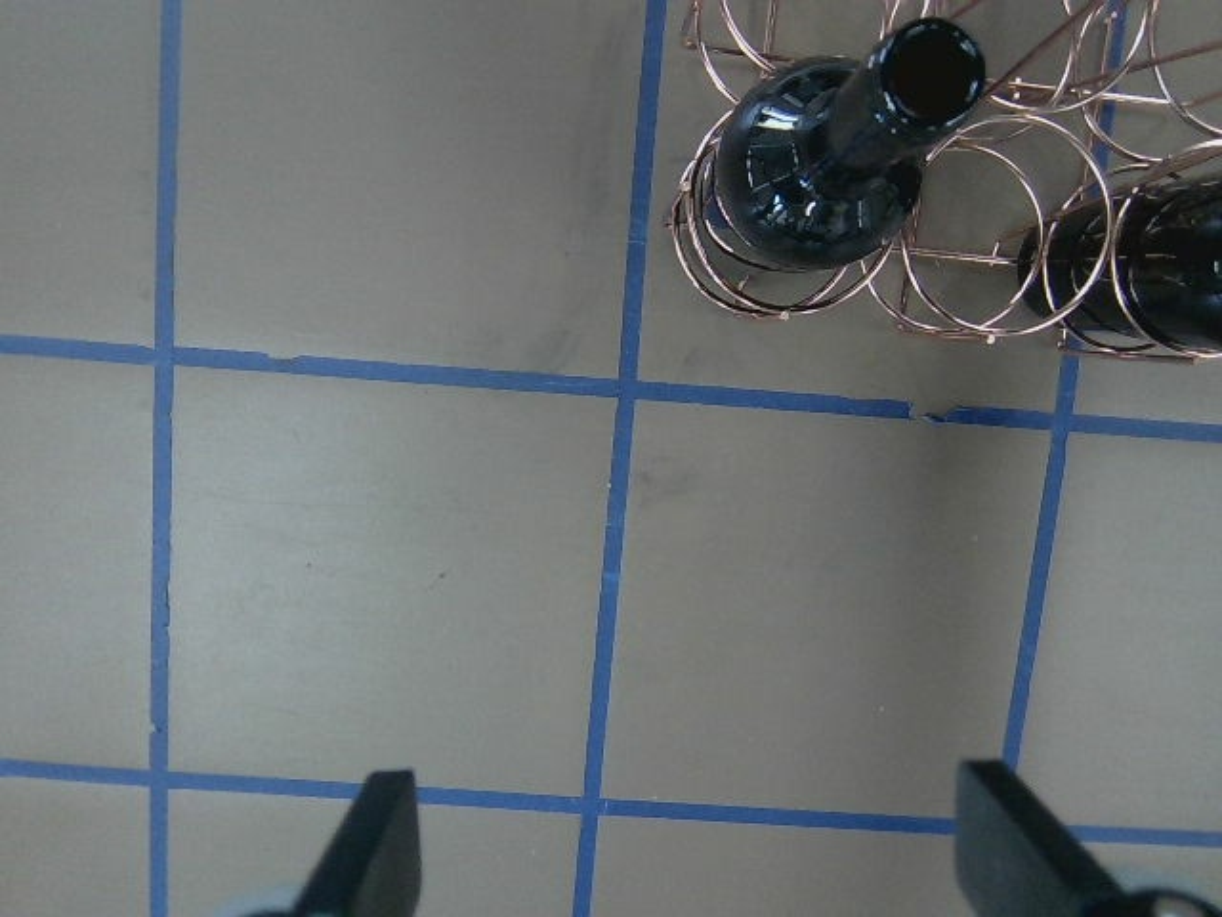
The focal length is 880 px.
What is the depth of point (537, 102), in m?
0.449
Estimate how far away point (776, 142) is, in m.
0.289
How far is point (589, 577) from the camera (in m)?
0.486
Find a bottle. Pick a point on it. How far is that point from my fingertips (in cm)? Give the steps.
Where the fingertips would meet: at (682, 785), depth ≈ 16.0 cm
Bottle: at (825, 144), depth ≈ 26.0 cm
Ahead = object depth - fingertip depth = 26.0 - 16.0 = 10.0 cm
Right of the fingertips ≈ 4.9 cm
Down from the fingertips ≈ -15.1 cm
Total distance = √(ahead² + right² + down²) = √(10.0² + 4.9² + (-15.1)²) = 18.8 cm
